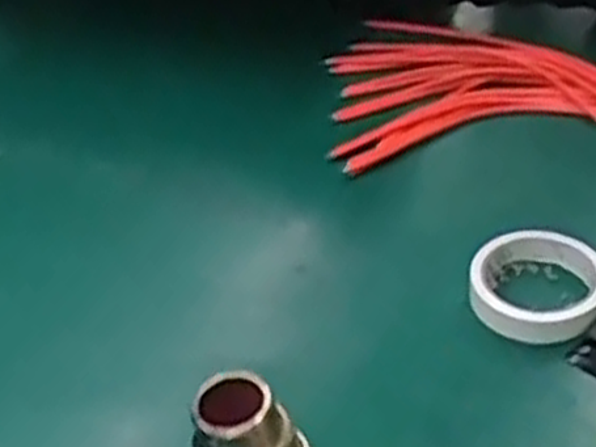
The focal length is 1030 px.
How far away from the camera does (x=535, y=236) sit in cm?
70.0

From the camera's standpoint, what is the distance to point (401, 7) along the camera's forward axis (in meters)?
0.95

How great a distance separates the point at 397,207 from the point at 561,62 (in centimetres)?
19.1

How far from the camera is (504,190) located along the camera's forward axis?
30.23 inches

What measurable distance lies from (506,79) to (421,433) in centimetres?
34.4

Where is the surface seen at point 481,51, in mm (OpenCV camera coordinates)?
(152, -141, 862)

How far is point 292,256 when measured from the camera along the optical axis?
29.94 inches

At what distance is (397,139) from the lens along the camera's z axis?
82.6cm

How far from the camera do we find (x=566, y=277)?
694 mm

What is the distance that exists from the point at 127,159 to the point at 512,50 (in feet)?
1.07

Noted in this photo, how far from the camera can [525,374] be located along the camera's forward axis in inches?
25.21

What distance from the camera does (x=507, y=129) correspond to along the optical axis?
81.2 centimetres

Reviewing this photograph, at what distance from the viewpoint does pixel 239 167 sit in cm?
82.3

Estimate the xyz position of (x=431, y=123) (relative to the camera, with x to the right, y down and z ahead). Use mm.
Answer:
(108, -79, 834)

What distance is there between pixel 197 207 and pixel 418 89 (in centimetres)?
20.9

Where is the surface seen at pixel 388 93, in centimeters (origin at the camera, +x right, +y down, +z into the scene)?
(7.6, -10.6, 86.6)
